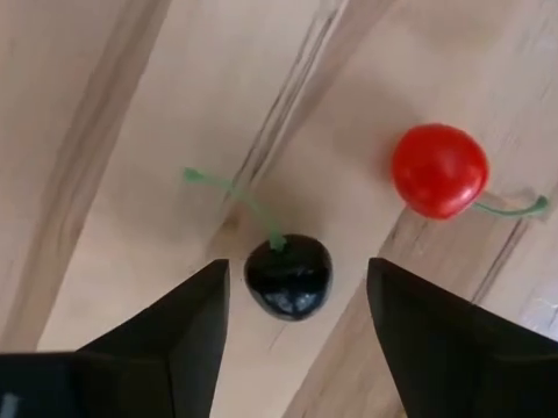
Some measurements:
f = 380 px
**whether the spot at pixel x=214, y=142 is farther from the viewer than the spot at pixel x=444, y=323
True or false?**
true

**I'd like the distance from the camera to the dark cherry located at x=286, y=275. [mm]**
103 millimetres.

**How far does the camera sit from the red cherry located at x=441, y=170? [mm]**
Its depth is about 98 millimetres.

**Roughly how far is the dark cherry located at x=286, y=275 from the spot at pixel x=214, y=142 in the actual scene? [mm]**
About 44 millimetres apart.

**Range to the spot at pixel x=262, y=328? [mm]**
Around 126 millimetres.

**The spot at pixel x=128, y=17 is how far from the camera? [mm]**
That's 100 millimetres.

